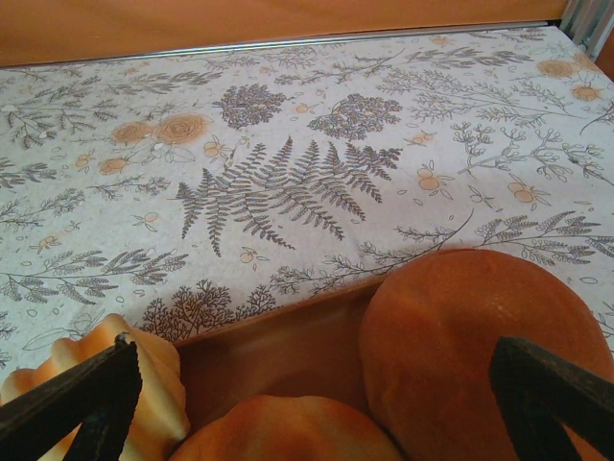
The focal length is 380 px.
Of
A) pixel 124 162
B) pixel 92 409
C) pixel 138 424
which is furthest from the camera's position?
pixel 124 162

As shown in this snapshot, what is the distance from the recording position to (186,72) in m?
0.345

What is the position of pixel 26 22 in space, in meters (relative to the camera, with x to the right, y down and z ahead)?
(-0.293, -0.219, 0.385)

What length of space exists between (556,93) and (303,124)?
0.201 meters

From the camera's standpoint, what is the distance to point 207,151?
0.273 meters

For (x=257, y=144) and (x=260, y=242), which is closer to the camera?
(x=260, y=242)

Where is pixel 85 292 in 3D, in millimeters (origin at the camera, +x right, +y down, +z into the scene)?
(-123, 32, 205)

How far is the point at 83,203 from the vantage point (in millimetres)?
248

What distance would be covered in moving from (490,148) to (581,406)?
0.226m

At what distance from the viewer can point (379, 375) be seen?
0.135m

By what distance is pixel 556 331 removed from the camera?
12.6cm

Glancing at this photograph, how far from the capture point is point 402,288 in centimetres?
14.8

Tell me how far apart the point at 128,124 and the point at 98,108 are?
43 millimetres

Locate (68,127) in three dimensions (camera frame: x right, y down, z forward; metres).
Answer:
(-0.196, -0.087, 0.302)

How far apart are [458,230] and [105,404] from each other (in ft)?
0.631

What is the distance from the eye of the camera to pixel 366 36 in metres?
0.372

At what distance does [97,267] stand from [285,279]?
0.362 ft

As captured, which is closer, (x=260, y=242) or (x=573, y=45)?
(x=260, y=242)

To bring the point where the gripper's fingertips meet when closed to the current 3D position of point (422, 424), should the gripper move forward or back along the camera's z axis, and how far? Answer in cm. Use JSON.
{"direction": "forward", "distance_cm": 2.4}

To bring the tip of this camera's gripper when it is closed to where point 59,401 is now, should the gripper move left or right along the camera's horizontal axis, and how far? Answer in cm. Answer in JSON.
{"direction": "left", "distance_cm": 4.7}

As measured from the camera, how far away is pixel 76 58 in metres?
0.410

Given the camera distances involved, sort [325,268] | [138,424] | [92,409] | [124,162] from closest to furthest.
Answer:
[92,409] → [138,424] → [325,268] → [124,162]

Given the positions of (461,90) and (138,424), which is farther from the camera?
(461,90)

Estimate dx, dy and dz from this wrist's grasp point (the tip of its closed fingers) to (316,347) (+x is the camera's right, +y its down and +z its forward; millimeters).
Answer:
(2, 21, 79)

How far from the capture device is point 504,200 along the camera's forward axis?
228 mm

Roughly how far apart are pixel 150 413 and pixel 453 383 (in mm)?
102

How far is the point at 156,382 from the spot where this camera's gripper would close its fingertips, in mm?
69
